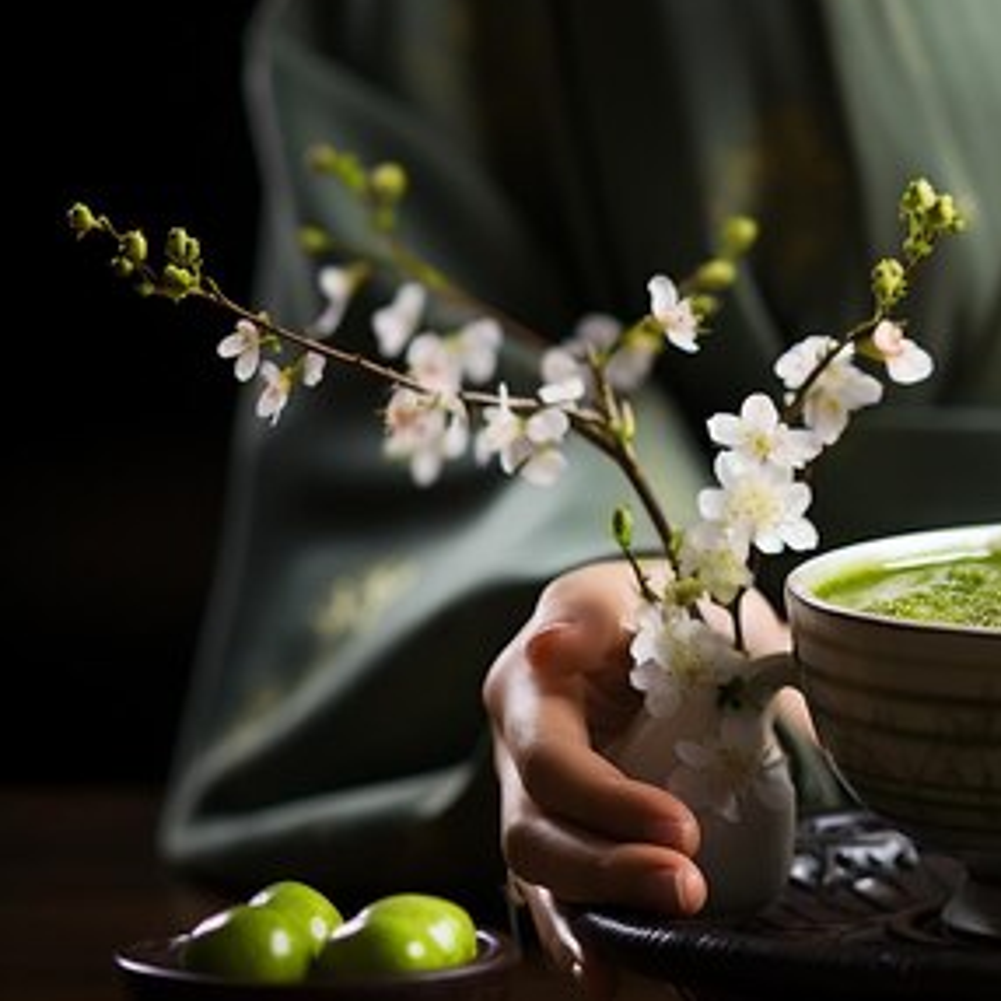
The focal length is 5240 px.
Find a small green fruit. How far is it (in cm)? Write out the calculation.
Position in the image: (400, 939)
Opposite edges: (313, 964), (470, 925)
Apparent size = sqrt((470 - 313)^2 + (964 - 925)^2) = 162 px
Real size ≈ 3.1 cm
Depth = focal length * real size / apparent size = 5240 * 3.1 / 162 = 100.3 cm
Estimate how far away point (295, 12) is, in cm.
141.5
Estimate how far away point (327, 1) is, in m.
1.414
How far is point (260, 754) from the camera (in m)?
1.333
